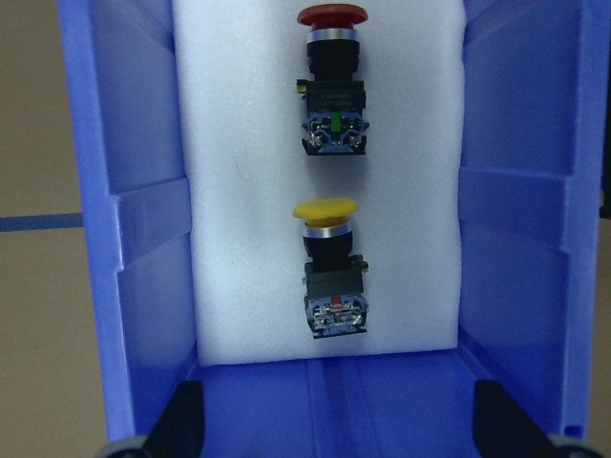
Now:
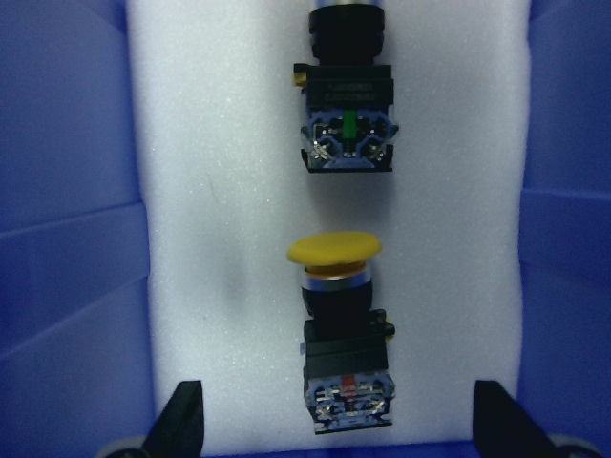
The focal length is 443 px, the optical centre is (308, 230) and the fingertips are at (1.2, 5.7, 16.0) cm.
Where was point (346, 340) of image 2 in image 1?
[334, 272]
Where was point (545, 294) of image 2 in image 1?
[476, 242]
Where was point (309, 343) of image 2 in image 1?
[309, 275]
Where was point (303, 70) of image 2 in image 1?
[303, 83]
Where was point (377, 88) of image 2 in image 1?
[354, 97]
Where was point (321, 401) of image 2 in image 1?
[317, 315]
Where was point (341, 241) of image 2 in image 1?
[330, 204]
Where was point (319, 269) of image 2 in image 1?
[315, 222]
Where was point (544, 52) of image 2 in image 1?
[474, 69]
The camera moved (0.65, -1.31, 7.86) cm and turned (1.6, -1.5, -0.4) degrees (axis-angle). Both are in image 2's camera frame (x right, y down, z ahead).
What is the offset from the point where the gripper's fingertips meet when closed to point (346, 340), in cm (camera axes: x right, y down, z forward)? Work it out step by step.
Same point in image 1: (334, 272)
Lens distortion: small
With the camera's turn undone = (334, 272) rotated by (-1.6, 1.5, 0.4) degrees = (345, 285)
Parallax in y = 285 − 340 = -55 px
Pixels from centre = 285 − 230 = 55 px
Depth = (focal length × move down − pixels from centre × move ahead) / parallax = (443 × (-1.31) − 55 × 7.86) / (-55) = (-580.33 − 432.3) / (-55) = -1012.63 / (-55) = 18.4 cm
Right of the camera = (x − centre x) × depth / focal length = (346 − 308) × 18.4 / 443 = 1.6 cm
Down from the camera = (y − centre y) × depth / focal length = (340 − 230) × 18.4 / 443 = 4.6 cm
Offset = (right, down, depth) − fingertips = (1.6, 4.6, 18.4) − (1.2, 5.7, 16.0) = (0.4, -1.1, 2.4) cm
Between the fingers? no
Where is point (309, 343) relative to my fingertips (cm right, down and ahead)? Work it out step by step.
Same point in image 1: (309, 275)
Lens distortion: small
With the camera's turn undone = (309, 275) rotated by (-1.6, 1.5, 0.4) degrees = (320, 288)
Parallax in y = 288 − 343 = -55 px
Pixels from centre = 288 − 230 = 58 px
Depth = (focal length × move down − pixels from centre × move ahead) / parallax = (443 × (-1.31) − 58 × 7.86) / (-55) = (-580.33 − 455.88) / (-55) = -1036.21 / (-55) = 18.8 cm
Right of the camera = (x − centre x) × depth / focal length = (309 − 308) × 18.8 / 443 = 0.0 cm
Down from the camera = (y − centre y) × depth / focal length = (343 − 230) × 18.8 / 443 = 4.8 cm
Offset = (right, down, depth) − fingertips = (0.0, 4.8, 18.8) − (1.2, 5.7, 16.0) = (-1.2, -0.9, 2.8) cm
Between the fingers? no
